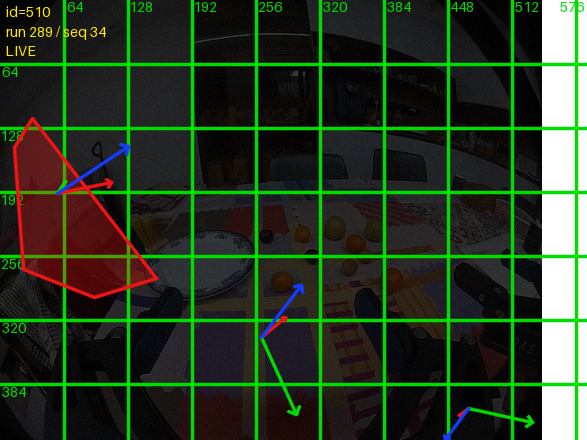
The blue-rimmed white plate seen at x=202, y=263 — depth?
0.379 m
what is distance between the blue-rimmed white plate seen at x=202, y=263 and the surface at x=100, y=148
1.856 m
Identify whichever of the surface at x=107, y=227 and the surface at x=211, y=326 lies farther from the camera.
the surface at x=107, y=227
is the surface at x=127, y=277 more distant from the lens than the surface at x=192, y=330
yes
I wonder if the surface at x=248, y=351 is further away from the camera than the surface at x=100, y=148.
no
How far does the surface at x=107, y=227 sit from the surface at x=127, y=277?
0.712 m
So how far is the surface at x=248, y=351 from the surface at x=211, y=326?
0.066 m
